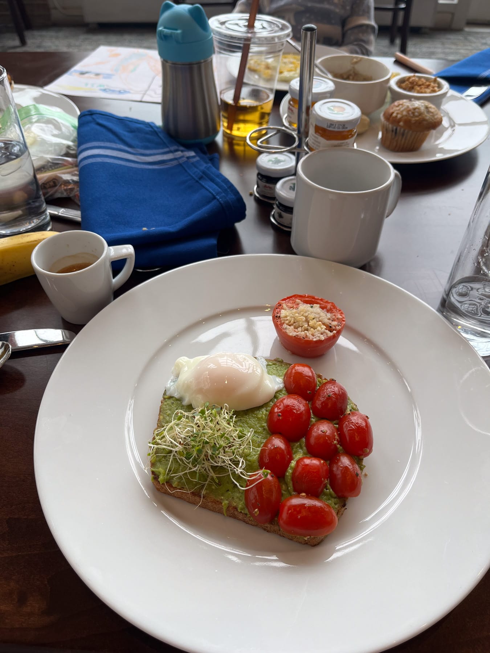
Is it the avocado toast at pixel (249, 456) or the blue folded napkin at pixel (151, 191) that's closer to the camera?
the avocado toast
Tell me the distance from the camera to the slice of toast at pixel (234, 510). Report lengths in cm.
34.6 cm
At what distance from the camera does the spot at pixel (410, 542) appear in cm?
32.9 cm
Between the spot at pixel (396, 468) and the metal condiment caddy at pixel (301, 123), what's closest to the camera?
the spot at pixel (396, 468)
